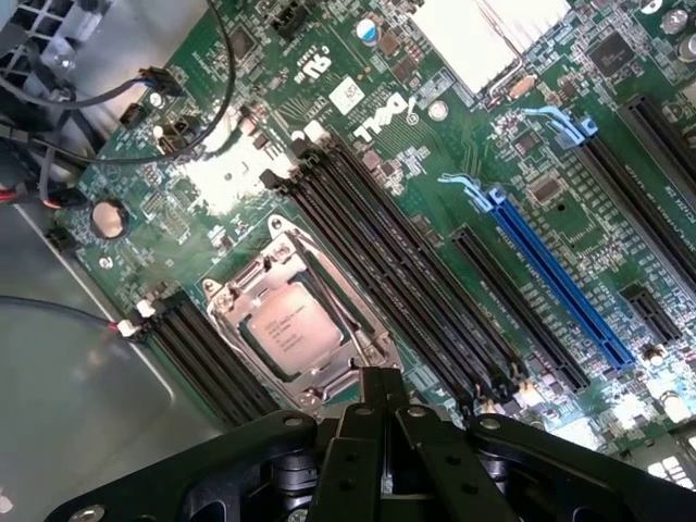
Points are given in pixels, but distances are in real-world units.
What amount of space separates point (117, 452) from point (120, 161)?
0.145 meters

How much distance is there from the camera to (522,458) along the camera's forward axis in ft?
0.304

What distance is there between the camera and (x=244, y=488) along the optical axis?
0.092 metres

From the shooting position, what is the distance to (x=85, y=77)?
245 millimetres

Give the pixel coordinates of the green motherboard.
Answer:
(457, 152)

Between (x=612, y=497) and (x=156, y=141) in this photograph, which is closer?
(x=612, y=497)

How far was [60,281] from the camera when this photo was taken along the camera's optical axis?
0.809 ft

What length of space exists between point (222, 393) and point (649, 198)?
0.235 m

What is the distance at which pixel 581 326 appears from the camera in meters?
0.184

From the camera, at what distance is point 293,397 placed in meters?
0.238

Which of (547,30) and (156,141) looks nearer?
(547,30)

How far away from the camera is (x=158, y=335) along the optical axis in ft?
0.827

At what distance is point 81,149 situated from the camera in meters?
0.262

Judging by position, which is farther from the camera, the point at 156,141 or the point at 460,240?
the point at 156,141

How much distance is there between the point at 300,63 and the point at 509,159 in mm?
104

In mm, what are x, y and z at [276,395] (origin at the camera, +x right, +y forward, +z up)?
(-41, 249, -75)

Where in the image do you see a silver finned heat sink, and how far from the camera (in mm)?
(489,33), 166 mm

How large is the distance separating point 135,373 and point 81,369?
0.030 meters

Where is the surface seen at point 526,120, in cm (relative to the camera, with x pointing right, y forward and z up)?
(7.5, 17.8, 6.1)
